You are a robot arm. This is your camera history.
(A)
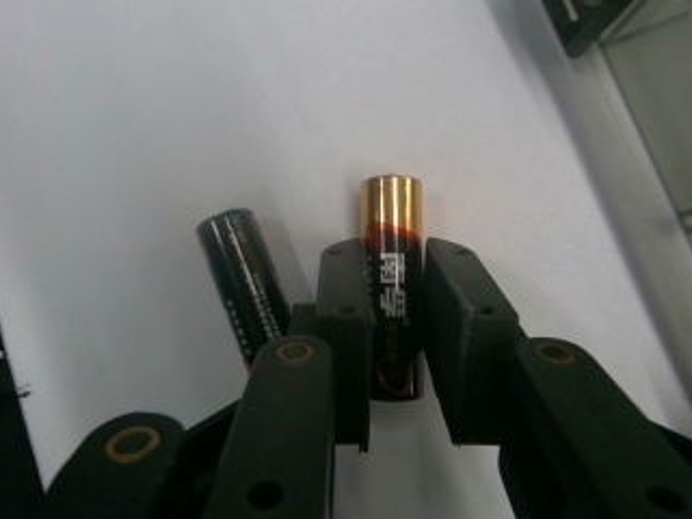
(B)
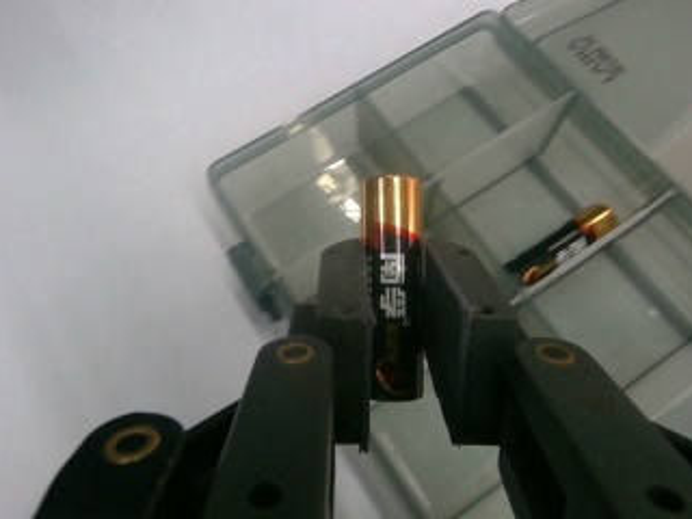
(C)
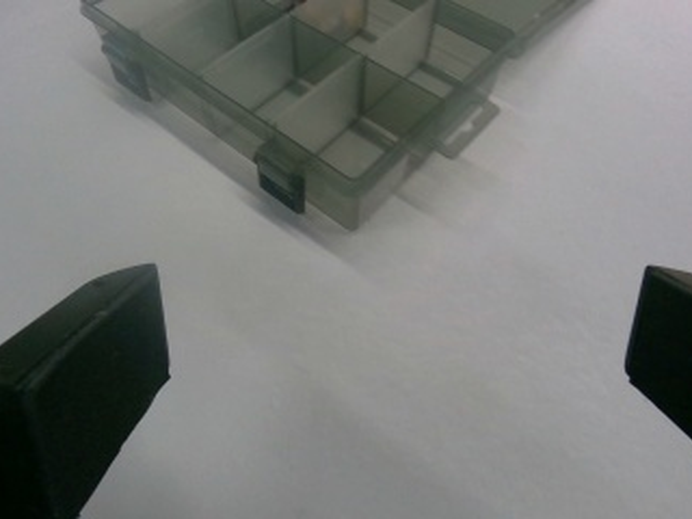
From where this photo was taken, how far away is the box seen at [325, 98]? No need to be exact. About 22 cm.
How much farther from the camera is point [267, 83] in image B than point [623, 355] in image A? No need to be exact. 12 cm.
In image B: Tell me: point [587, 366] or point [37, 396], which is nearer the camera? Point [587, 366].
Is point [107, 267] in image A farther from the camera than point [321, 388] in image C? No.
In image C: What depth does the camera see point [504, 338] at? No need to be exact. About 20 cm.
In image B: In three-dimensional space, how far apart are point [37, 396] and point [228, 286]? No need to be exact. About 9 cm.
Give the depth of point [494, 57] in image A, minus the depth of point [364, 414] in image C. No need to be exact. -7 cm.
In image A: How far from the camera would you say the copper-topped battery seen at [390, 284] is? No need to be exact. About 9 cm.
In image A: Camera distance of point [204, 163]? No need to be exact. About 12 cm.
